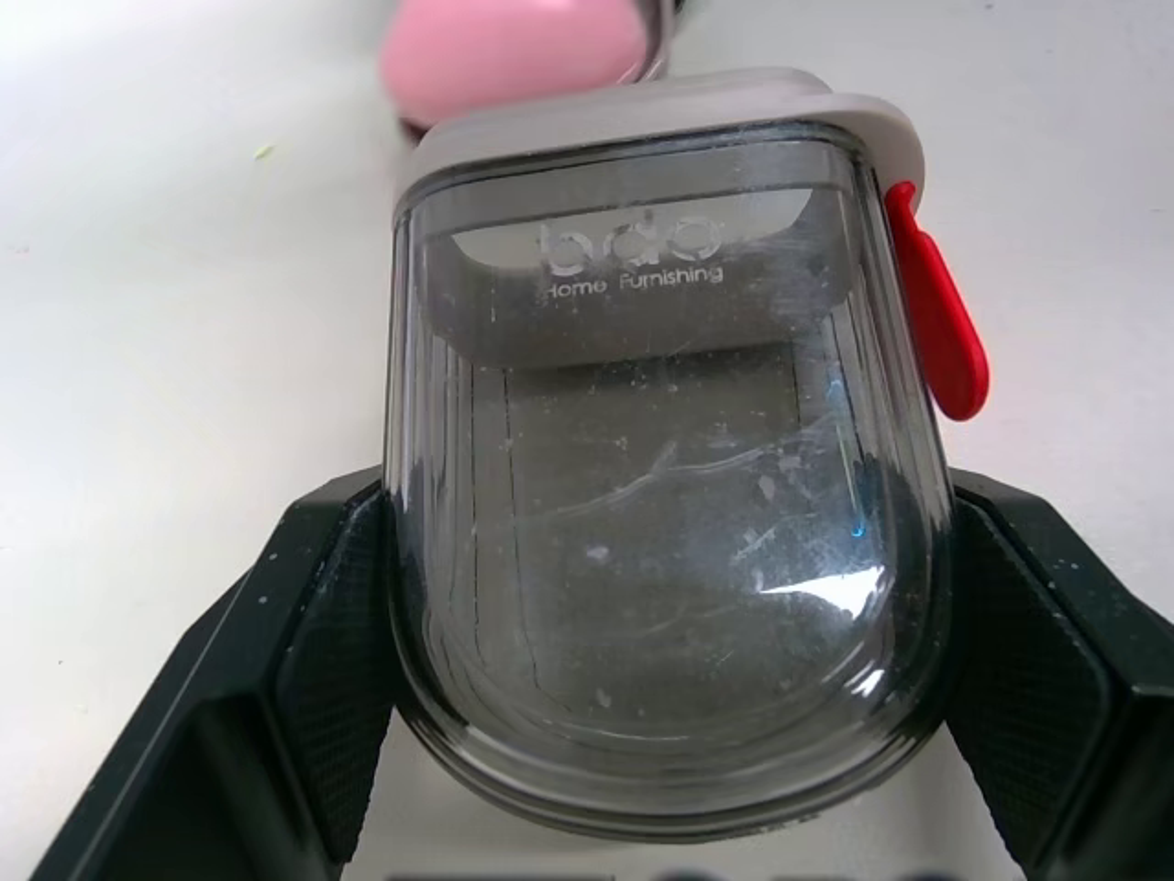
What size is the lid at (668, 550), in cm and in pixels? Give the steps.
True size: about 8.0 cm
Opposite edges: (668, 134), (668, 837)
Apparent size = 837 - 134 = 703 px
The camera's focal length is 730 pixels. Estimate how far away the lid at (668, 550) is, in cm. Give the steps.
Depth = focal length * true size / apparent size = 730 * 8.0 / 703 = 8.3 cm
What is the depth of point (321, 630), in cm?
6.6
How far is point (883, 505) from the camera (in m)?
0.077
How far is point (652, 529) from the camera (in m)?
0.081
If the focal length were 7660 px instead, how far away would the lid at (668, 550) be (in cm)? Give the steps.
Depth = focal length * true size / apparent size = 7660 * 8.0 / 703 = 87.2 cm
